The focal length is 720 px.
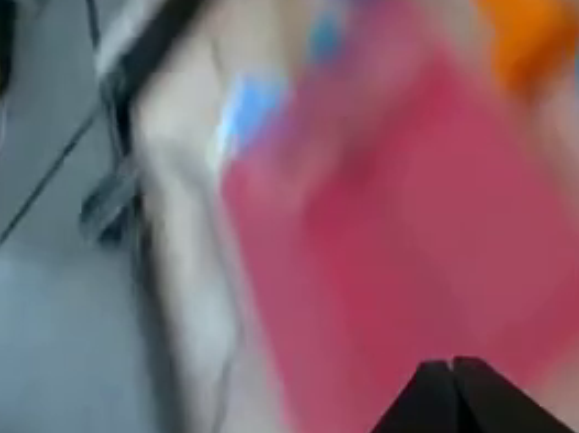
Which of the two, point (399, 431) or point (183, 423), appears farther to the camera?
point (183, 423)

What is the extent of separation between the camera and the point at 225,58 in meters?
0.730

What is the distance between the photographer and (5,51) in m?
4.483

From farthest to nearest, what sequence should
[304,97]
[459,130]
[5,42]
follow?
[5,42] → [304,97] → [459,130]

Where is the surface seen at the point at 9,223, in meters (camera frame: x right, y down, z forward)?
(-1.354, 0.041, 3.715)

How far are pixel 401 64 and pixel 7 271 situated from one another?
3366mm

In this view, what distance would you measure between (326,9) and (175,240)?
0.808 ft

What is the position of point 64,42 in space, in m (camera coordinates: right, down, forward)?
(-1.154, -0.902, 3.981)

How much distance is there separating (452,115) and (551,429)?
40.2 cm

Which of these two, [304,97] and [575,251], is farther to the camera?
[304,97]

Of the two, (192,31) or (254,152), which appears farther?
(192,31)

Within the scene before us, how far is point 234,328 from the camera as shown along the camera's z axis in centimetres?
55.5

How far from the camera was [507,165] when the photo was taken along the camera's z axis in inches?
16.10

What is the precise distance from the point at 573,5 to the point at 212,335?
35.7cm

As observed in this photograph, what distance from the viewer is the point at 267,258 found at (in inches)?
18.89

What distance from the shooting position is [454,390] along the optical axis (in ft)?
0.294

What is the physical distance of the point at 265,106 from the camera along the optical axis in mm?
604

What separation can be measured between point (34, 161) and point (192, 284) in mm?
3331

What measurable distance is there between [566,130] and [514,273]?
0.086 meters

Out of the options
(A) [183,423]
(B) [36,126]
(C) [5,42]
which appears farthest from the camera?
(C) [5,42]

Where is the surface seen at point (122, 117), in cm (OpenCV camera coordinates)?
(-18.5, -11.0, 84.7)

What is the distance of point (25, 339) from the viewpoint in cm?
313.4

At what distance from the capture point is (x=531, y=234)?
1.243 ft
